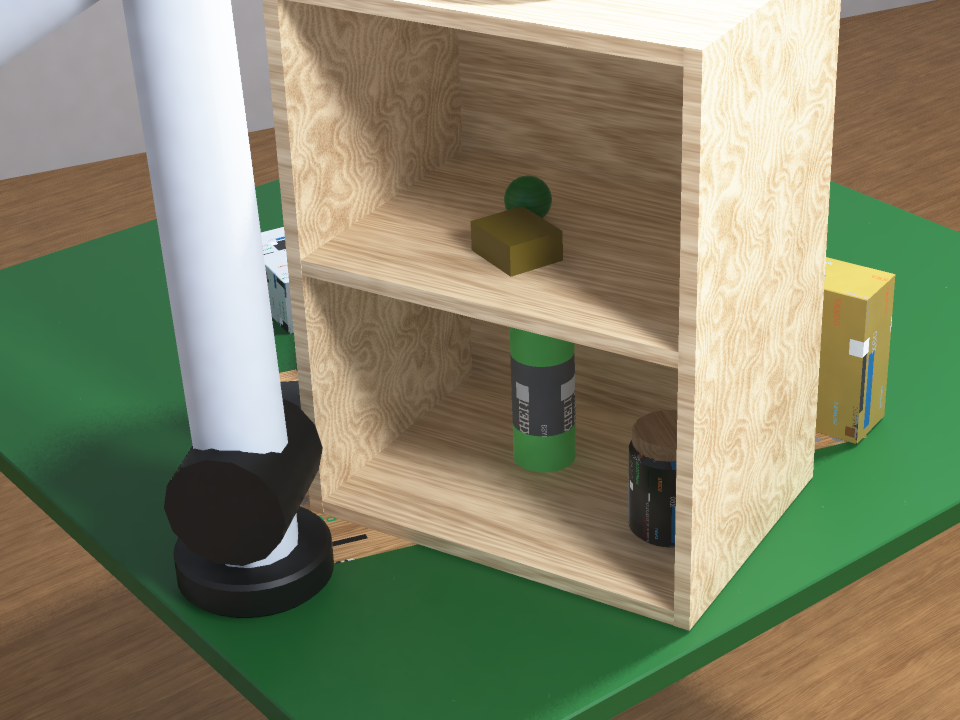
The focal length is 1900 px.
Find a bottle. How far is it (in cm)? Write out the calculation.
Position in the image: (542, 401)
Edge pixels: (512, 399), (574, 398)
Span in pixels = √((574 - 512)² + (399 - 398)²) = 62 px
Actual span ≈ 5.8 cm
Depth = focal length × actual span / span in pixels = 1900 × 5.8 / 62 = 177.7 cm
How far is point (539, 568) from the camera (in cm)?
167.1
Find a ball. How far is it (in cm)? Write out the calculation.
Position in the image: (529, 195)
Edge pixels: (506, 189), (551, 200)
Span in pixels = √((551 - 506)² + (200 - 189)²) = 46 px
Actual span ≈ 4.1 cm
Depth = focal length × actual span / span in pixels = 1900 × 4.1 / 46 = 169.3 cm
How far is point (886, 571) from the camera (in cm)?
318.6
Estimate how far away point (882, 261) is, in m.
2.21
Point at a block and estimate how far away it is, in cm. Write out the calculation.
Position in the image: (517, 241)
Edge pixels: (476, 253), (558, 228)
Span in pixels = √((558 - 476)² + (253 - 228)²) = 86 px
Actual span ≈ 7.6 cm
Depth = focal length × actual span / span in pixels = 1900 × 7.6 / 86 = 167.9 cm
